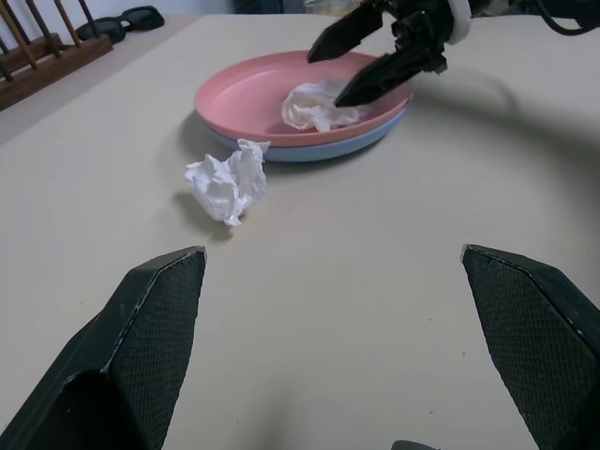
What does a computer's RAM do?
It temporarily holds the data and programs the computer is currently using.
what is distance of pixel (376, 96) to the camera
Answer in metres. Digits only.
0.293
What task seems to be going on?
Crumpled white pieces seem to be getting picked up from the table and put on a plate.
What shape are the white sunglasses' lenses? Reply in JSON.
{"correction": "the sunglasses are black, not white", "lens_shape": "not clear from this view"}
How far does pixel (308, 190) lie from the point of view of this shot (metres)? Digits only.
0.270
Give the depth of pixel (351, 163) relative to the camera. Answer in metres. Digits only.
0.288
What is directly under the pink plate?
A blue plate
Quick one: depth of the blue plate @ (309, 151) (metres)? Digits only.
0.279
